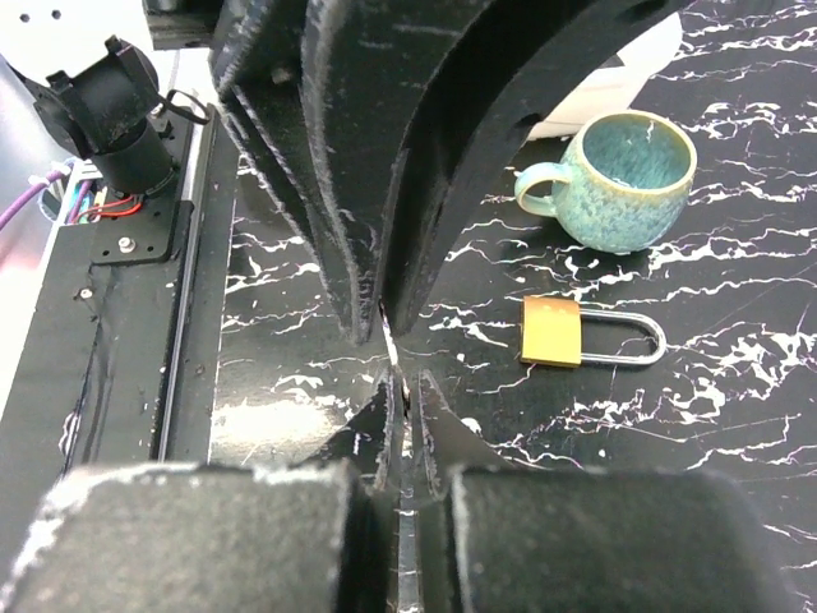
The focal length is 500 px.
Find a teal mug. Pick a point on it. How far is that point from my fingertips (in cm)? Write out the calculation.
Where the fingertips would meet: pixel (407, 377), depth ~ 14.9 cm
Teal mug: pixel (617, 207), depth ~ 38.2 cm
Forward = object depth - fingertip depth = 38.2 - 14.9 = 23.3 cm
Right of the fingertips ~ 15.8 cm
Down from the fingertips ~ -10.0 cm
Straight-line distance = sqrt(forward**2 + right**2 + down**2) = sqrt(23.3**2 + 15.8**2 + (-10.0)**2) = 29.9 cm
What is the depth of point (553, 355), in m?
0.385
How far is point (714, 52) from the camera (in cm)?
57.6
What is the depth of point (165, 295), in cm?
43.4
